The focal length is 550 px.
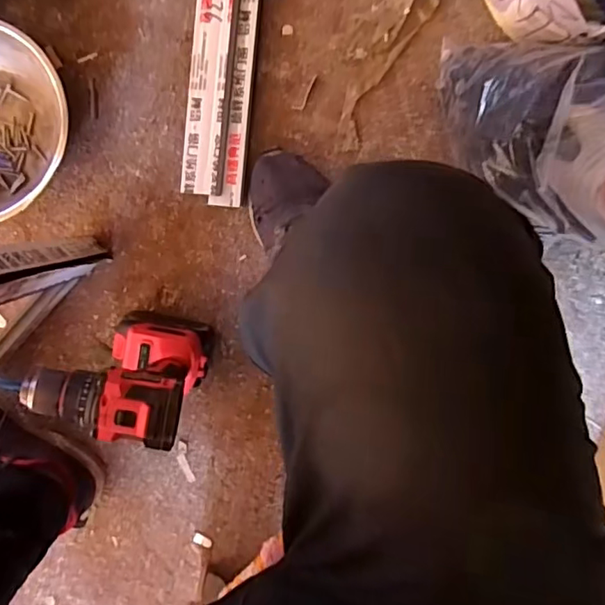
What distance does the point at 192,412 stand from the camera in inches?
28.29

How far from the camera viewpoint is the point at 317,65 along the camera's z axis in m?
0.654

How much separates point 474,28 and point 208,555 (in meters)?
0.744

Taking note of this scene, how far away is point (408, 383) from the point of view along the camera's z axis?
259 millimetres

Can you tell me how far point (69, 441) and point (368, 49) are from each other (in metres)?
0.621

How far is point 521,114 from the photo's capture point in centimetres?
55.1

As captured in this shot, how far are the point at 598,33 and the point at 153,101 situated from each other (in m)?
0.480

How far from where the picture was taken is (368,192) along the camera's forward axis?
0.239 m

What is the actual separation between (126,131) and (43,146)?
10.9 centimetres

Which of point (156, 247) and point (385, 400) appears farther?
point (156, 247)

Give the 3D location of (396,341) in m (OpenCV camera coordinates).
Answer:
(0.039, 0.015, 0.252)

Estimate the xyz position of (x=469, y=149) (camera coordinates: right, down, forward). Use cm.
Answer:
(17.4, -16.8, 61.2)

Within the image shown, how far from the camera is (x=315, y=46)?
0.650 meters

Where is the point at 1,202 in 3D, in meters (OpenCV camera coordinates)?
(-0.382, -0.128, 0.637)

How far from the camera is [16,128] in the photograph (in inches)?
25.03

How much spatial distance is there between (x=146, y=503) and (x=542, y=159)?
0.622 metres

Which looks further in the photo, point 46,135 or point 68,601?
point 68,601

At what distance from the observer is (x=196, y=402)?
71.8 centimetres

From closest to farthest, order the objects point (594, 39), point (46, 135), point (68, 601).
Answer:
1. point (594, 39)
2. point (46, 135)
3. point (68, 601)

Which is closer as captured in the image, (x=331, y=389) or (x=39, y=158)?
(x=331, y=389)

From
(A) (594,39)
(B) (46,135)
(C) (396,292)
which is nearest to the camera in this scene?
(C) (396,292)

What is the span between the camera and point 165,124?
656 mm

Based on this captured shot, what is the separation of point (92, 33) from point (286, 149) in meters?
0.285
